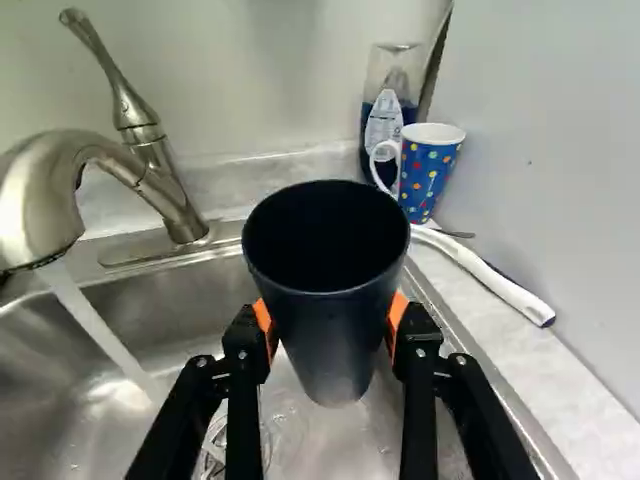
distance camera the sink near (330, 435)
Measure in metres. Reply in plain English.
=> The distance from the camera to the sink near (330, 435) is 0.368 metres.
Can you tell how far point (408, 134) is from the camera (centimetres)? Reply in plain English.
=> Point (408, 134) appears at a camera distance of 33.8 centimetres.
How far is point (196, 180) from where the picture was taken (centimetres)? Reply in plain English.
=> The distance between the lens and point (196, 180) is 40.4 centimetres.
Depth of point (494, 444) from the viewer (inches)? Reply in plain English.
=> From the lens, point (494, 444) is about 3.3 inches away.
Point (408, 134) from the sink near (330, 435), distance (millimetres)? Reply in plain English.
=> The distance separating point (408, 134) and the sink near (330, 435) is roughly 467 millimetres.
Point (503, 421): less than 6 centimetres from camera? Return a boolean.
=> False
